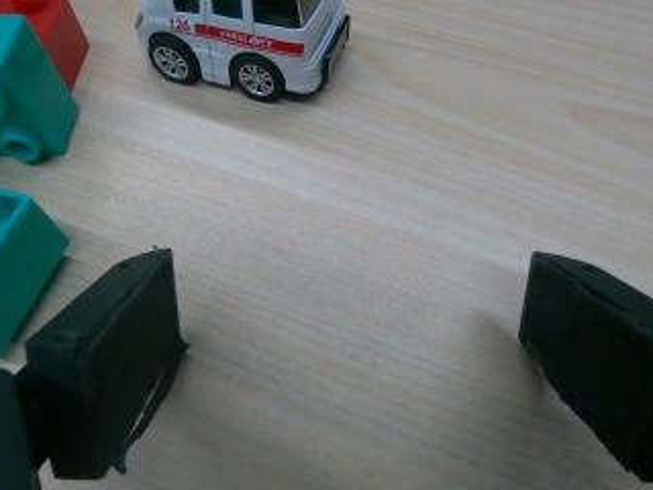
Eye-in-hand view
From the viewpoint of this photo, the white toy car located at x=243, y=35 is 0.12 m away.
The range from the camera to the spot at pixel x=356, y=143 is 0.13 m.
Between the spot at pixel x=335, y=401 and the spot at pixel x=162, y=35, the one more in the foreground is the spot at pixel x=335, y=401.
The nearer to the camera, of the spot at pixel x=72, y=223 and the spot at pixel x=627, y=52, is the spot at pixel x=72, y=223.
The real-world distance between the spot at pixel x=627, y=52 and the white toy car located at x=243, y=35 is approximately 0.13 m.
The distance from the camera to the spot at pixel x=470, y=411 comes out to 0.10 m.
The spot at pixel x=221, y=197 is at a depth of 0.12 m.
